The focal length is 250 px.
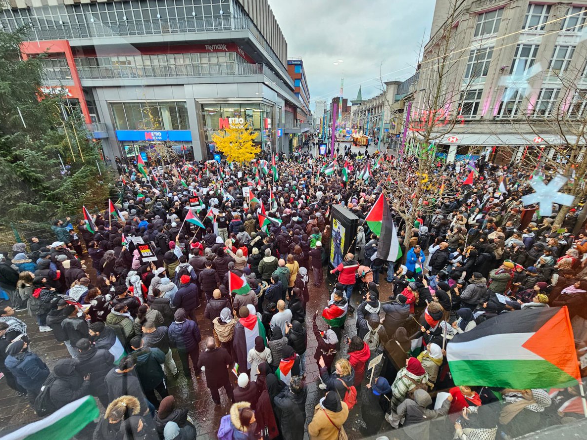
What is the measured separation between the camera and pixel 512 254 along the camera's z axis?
7498 mm

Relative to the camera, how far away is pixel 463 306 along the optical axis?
225 inches

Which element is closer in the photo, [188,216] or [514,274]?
[514,274]

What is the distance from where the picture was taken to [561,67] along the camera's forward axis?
21039 millimetres

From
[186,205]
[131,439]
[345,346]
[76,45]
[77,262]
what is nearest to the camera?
[131,439]

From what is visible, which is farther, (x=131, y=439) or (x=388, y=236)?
(x=388, y=236)

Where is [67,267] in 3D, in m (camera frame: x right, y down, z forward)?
(-6.27, 1.30, 6.75)

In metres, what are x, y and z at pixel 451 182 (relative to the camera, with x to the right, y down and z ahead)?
(9.46, -2.25, 14.78)

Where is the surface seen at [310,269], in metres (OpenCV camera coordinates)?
(0.62, 1.85, 9.16)

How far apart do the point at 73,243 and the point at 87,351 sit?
25.7ft

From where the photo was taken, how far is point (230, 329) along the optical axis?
4.70 meters

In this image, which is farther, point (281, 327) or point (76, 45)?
point (76, 45)

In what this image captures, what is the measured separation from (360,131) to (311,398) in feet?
269

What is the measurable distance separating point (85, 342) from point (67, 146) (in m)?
12.5

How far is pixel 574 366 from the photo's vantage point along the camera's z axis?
241 cm

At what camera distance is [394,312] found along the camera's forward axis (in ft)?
15.3

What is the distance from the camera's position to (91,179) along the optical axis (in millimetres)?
12670

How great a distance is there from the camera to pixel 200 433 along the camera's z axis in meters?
4.06

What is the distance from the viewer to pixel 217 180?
1656 cm

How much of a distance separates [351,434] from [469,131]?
33476 millimetres

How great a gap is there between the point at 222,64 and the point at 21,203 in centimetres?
2757

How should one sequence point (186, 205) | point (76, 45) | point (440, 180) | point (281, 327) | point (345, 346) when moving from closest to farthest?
point (281, 327) → point (345, 346) → point (440, 180) → point (186, 205) → point (76, 45)

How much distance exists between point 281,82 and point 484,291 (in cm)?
4991
